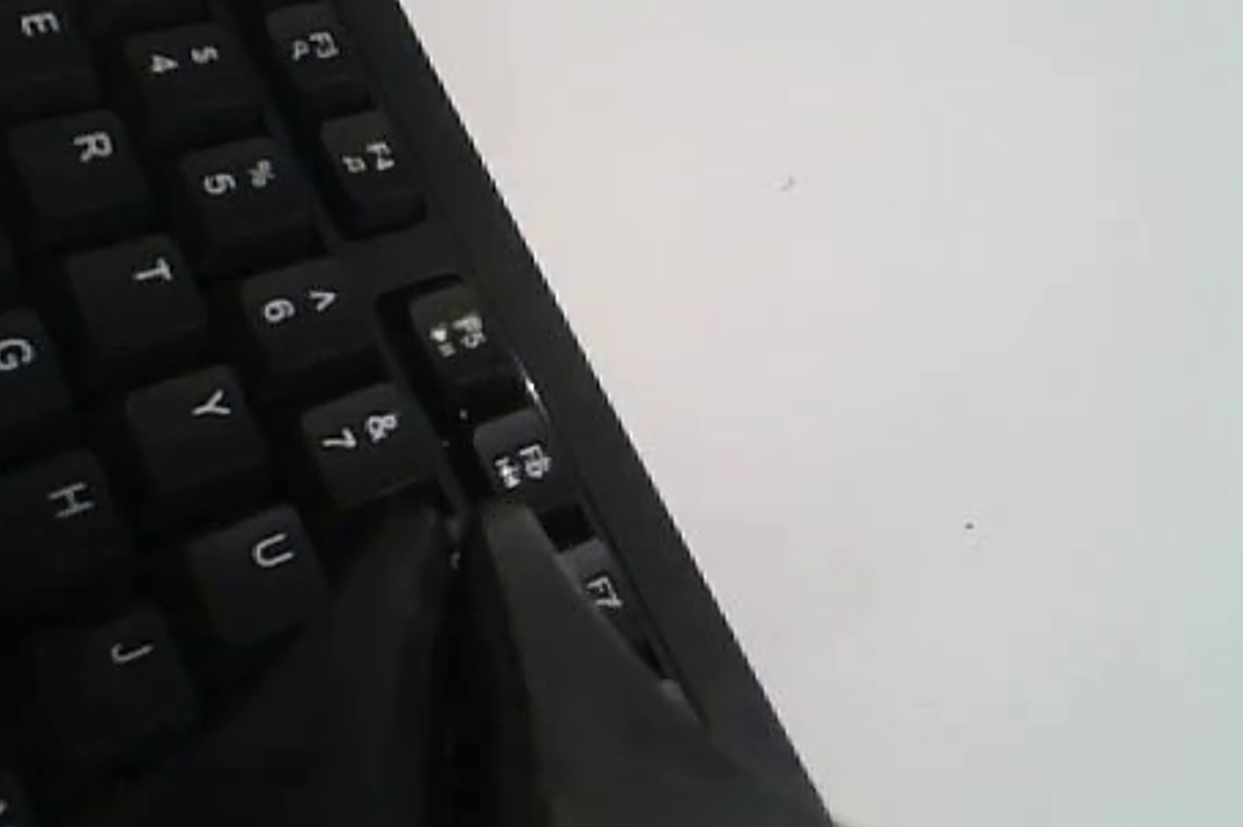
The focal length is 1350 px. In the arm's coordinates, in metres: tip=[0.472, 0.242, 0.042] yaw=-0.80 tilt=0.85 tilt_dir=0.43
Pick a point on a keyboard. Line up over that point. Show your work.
Keyboard: at (39, 239)
Going straight down, the gripper lands at: (323, 723)
Offset right in the image ≈ -0.037 m
Offset up in the image ≈ 0.055 m
Image right, in the arm's axes = (cos(yaw), sin(yaw)) = (cos(-0.80), sin(-0.80)) = (0.697, -0.717)
Image up, in the arm's axes = (-sin(yaw), cos(yaw)) = (0.717, 0.697)
Move = offset right × image right + offset up × image up = -0.037 × (0.697, -0.717) + 0.055 × (0.717, 0.697) = (0.014, 0.065) m
Target = tip + move = (0.472, 0.242) + (0.014, 0.065) = (0.486, 0.307) m
Length of the move = √(0.014² + 0.065²) = 0.066 m
Lined up before moving (within 0.02 m)? 0.066 ≥ 0.02, so no
